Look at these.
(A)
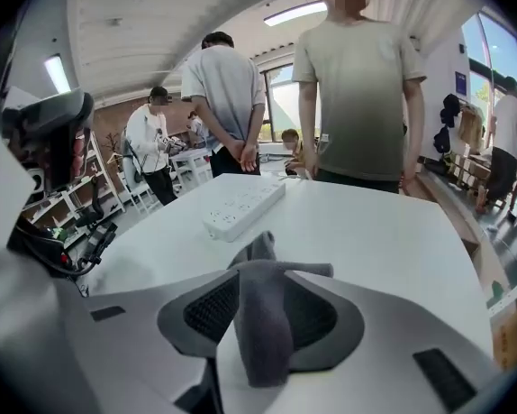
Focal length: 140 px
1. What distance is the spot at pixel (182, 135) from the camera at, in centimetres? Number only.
336
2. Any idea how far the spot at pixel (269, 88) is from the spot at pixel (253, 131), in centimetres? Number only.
367
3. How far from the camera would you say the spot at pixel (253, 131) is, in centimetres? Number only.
75
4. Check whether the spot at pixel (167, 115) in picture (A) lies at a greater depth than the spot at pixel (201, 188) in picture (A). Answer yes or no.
Yes
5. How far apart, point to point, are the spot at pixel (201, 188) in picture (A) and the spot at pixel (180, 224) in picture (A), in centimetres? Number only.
20
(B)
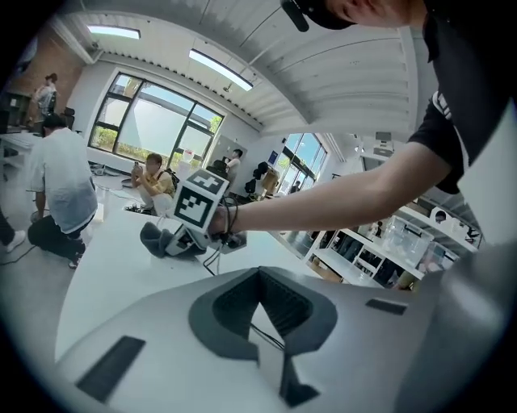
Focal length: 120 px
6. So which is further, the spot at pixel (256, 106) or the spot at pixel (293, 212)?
spot at pixel (256, 106)
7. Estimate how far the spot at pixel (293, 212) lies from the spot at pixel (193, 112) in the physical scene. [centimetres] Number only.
402
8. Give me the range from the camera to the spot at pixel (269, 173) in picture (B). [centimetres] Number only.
407
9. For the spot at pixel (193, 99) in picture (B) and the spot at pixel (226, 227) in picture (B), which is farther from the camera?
spot at pixel (193, 99) in picture (B)
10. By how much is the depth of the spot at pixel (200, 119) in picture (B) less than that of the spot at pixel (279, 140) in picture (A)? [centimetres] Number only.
98
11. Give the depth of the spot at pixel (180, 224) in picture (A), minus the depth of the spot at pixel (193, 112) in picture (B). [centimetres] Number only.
-230
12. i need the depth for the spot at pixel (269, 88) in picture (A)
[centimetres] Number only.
305
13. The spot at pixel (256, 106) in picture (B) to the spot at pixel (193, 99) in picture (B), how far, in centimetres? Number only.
174
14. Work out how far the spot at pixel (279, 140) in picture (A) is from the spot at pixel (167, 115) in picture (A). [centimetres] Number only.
326
